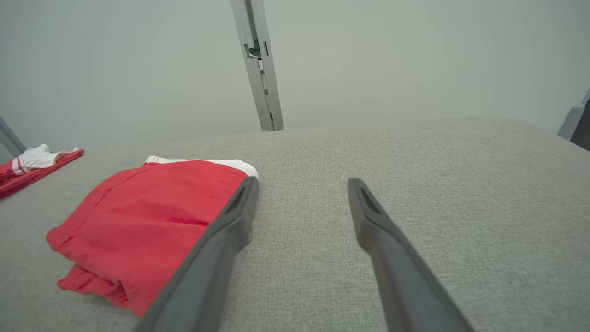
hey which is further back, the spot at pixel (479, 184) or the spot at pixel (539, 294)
the spot at pixel (479, 184)
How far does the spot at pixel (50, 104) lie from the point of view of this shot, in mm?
741 mm
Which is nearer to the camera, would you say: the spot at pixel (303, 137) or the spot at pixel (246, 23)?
the spot at pixel (303, 137)
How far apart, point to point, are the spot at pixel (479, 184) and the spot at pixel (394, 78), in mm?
498 mm
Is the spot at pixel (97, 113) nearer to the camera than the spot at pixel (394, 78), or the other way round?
the spot at pixel (394, 78)
